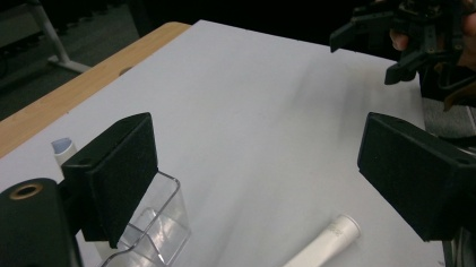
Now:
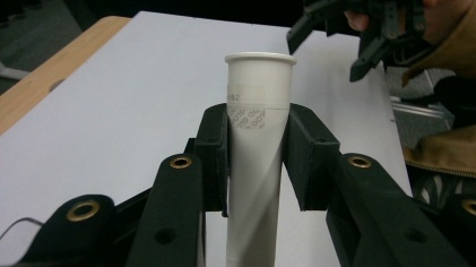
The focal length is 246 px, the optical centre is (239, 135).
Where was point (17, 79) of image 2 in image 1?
[79, 72]
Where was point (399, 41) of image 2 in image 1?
[437, 56]
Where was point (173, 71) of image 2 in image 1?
[225, 71]
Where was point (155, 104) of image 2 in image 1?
[207, 96]
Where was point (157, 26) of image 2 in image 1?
[214, 33]
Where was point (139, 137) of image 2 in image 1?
[191, 120]
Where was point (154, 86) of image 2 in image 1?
[207, 81]
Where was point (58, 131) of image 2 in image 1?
[125, 106]
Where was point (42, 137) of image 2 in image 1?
[112, 109]
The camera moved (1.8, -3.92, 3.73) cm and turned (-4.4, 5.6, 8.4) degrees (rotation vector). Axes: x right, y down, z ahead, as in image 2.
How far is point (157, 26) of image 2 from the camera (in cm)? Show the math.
In image 1: (214, 33)
Lens distortion: small
With the camera's turn undone = (214, 33) rotated by (4.4, -5.6, -8.4) degrees = (171, 15)
Parallax in x = 171 − 157 = 14 px
Pixels from centre = 171 − 239 = -68 px
Depth = (focal length × move right − pixels from centre × move ahead) / parallax = (246 × 1.8 − (-68) × 3.73) / 14 = (442.8 − (-253.64)) / 14 = 696.44 / 14 = 49.7 cm
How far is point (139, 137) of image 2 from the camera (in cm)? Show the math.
In image 1: (191, 120)
Lens distortion: small
With the camera's turn undone = (191, 120) rotated by (4.4, -5.6, -8.4) degrees = (162, 110)
Parallax in y = 110 − 137 = -27 px
Pixels from centre = 110 − 135 = -25 px
Depth = (focal length × move down − pixels from centre × move ahead) / parallax = (246 × (-3.92) − (-25) × 3.73) / (-27) = (-964.32 − (-93.25)) / (-27) = -871.07 / (-27) = 32.3 cm
